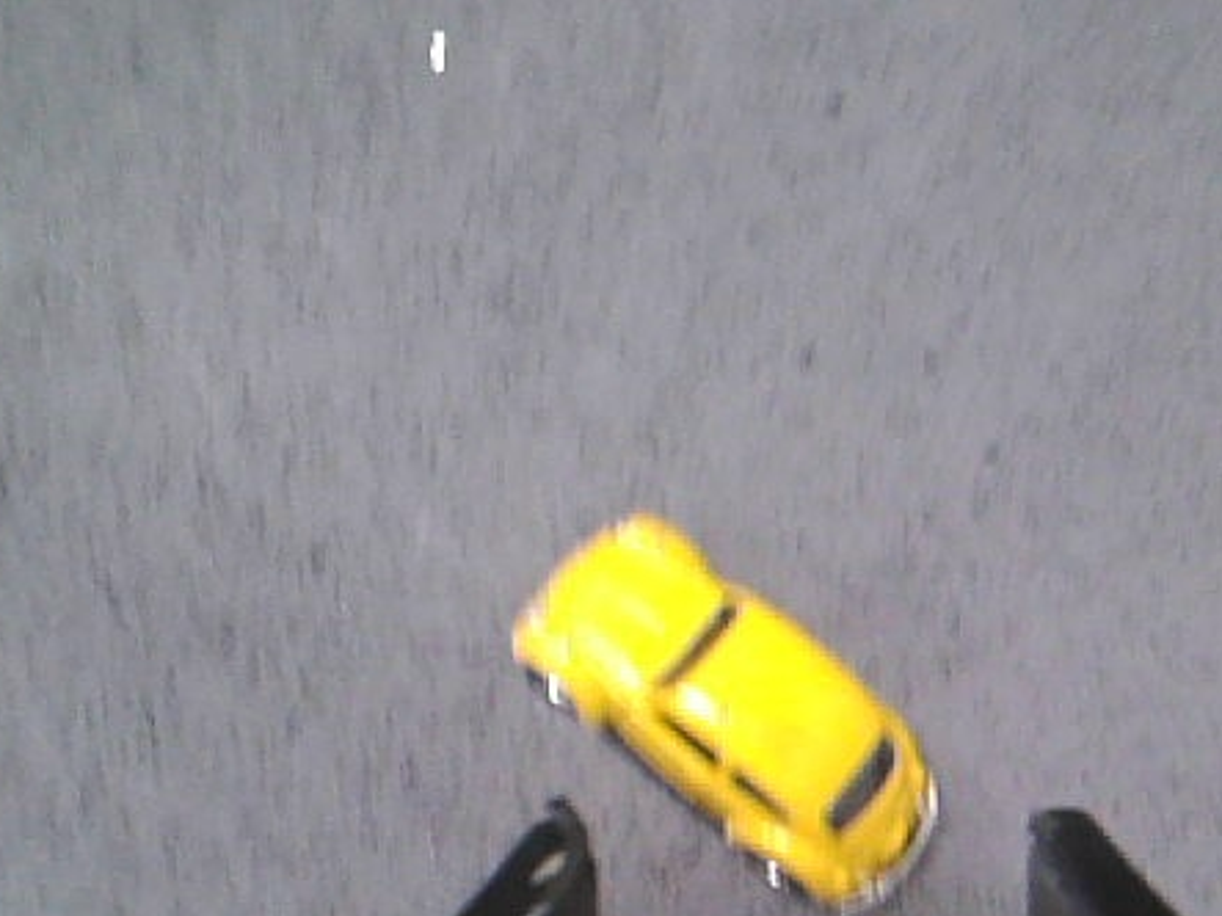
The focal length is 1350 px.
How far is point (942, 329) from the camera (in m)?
0.396
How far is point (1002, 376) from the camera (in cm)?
39.7
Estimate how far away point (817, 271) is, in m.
0.390
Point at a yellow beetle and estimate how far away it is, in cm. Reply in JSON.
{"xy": [666, 655], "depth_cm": 30.6}
